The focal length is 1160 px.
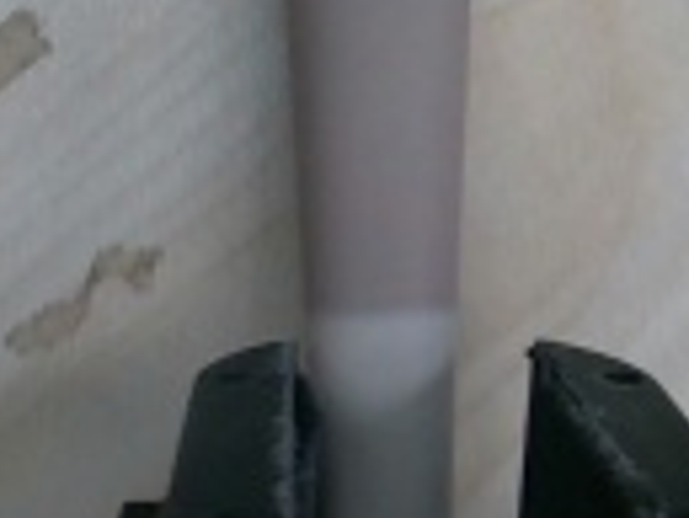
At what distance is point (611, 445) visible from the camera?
0.269ft

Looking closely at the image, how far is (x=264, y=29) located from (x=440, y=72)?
0.034 metres

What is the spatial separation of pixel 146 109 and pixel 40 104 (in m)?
0.011

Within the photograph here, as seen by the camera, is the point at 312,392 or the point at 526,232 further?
the point at 526,232

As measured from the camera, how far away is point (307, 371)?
0.328 ft

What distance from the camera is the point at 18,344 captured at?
12.1 centimetres

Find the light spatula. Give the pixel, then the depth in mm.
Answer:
[376, 50], 97 mm

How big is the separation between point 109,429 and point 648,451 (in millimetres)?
61

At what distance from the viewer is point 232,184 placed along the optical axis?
125mm

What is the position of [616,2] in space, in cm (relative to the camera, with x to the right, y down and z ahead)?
(2.9, -2.7, 13.0)

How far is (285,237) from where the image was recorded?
0.124 metres

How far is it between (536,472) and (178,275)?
47 mm

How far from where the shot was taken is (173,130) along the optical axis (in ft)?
0.410

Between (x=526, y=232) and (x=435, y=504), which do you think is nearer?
(x=435, y=504)

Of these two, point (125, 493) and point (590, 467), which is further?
point (125, 493)

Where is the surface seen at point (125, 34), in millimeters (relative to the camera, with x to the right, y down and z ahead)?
(-23, -24, 126)

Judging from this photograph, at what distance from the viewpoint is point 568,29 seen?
0.423ft

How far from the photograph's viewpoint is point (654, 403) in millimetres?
88
